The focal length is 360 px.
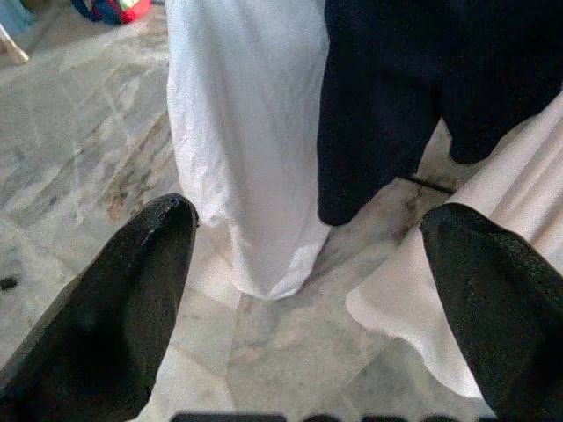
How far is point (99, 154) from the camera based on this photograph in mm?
1061

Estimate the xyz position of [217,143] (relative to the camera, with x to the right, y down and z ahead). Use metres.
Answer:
(-0.066, -0.066, 0.366)

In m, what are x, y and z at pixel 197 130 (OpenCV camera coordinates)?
(-0.083, -0.076, 0.350)

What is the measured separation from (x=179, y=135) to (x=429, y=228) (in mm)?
300

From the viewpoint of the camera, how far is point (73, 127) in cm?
114.3

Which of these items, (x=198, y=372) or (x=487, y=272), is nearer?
(x=487, y=272)

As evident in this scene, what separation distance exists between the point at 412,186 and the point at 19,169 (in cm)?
111.7

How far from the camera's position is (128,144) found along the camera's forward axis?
1.08m

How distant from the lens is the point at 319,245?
0.68m

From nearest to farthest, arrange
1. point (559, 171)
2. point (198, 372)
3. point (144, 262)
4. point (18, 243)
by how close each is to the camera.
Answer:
point (144, 262), point (559, 171), point (198, 372), point (18, 243)

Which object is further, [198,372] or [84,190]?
[84,190]

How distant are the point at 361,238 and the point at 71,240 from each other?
2.348 feet

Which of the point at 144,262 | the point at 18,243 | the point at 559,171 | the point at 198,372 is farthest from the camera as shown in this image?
the point at 18,243

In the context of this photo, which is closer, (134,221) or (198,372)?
(134,221)

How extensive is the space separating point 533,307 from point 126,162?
3.625ft

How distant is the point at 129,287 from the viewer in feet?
0.20

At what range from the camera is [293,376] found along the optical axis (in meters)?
0.68

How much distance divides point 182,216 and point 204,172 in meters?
0.30

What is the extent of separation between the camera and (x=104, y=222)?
0.91 m

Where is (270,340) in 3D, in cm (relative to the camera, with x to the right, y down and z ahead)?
(-2.2, 27.0, 72.2)

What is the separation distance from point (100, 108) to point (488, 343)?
1351 millimetres

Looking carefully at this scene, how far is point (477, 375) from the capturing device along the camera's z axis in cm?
7.7

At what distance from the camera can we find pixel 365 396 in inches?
25.89
